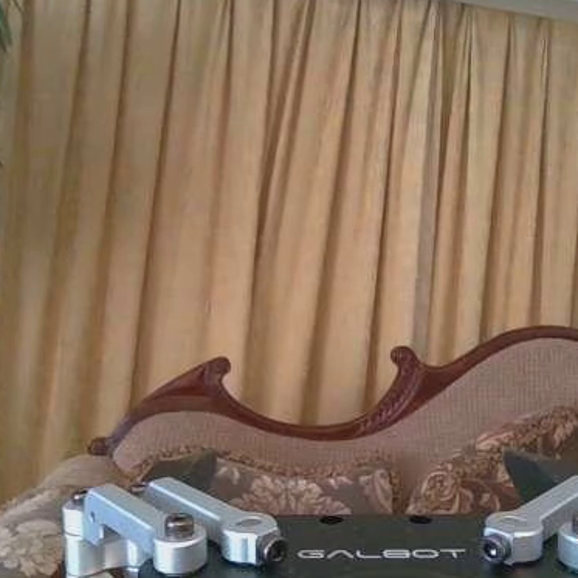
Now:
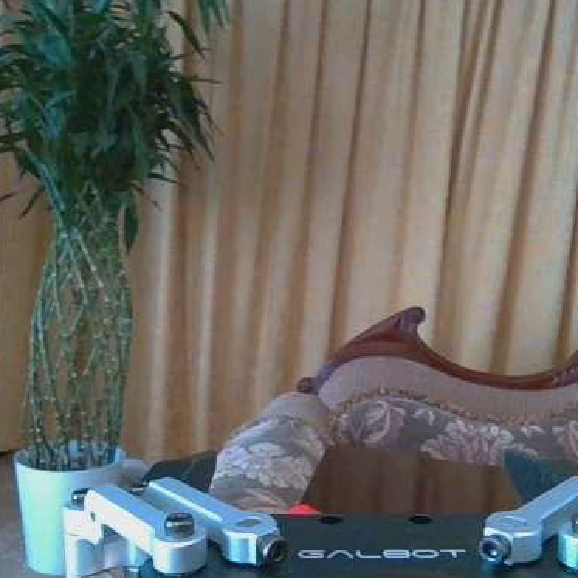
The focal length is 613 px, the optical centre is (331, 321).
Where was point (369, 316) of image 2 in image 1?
[174, 368]
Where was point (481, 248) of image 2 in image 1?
[289, 297]
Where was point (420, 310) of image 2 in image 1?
[226, 360]
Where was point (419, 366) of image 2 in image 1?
[223, 420]
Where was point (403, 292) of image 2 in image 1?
[211, 342]
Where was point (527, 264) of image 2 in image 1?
[335, 313]
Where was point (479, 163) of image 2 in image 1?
[287, 213]
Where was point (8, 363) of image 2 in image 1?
out of view
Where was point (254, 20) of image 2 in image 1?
[47, 48]
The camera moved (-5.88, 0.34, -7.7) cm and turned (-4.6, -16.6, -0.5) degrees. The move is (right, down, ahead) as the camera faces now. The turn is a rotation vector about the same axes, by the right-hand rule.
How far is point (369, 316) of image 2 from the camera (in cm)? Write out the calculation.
Match in image 1: (174, 368)
Lens distortion: small
Without the rotation = (174, 368) rotated by (4.6, 16.6, 0.5) degrees = (355, 317)
Shift in x = 355 - 369 = -14 px
Pixels from centre = 355 - 331 = 24 px
Depth = (focal length × move right - pixels from centre × move ahead) / shift = (613 × (-5.88) - 24 × (-7.7)) / (-14) = (-3604.44 - (-184.8)) / (-14) = -3419.64 / (-14) = 244.3 cm
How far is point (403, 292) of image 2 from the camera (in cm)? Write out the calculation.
Match in image 1: (211, 342)
Lens distortion: small
Without the rotation = (211, 342) rotated by (4.6, 16.6, 0.5) degrees = (390, 292)
Shift in x = 390 - 403 = -13 px
Pixels from centre = 390 - 331 = 59 px
Depth = (focal length × move right - pixels from centre × move ahead) / shift = (613 × (-5.88) - 59 × (-7.7)) / (-13) = (-3604.44 - (-454.3)) / (-13) = -3150.14 / (-13) = 242.3 cm
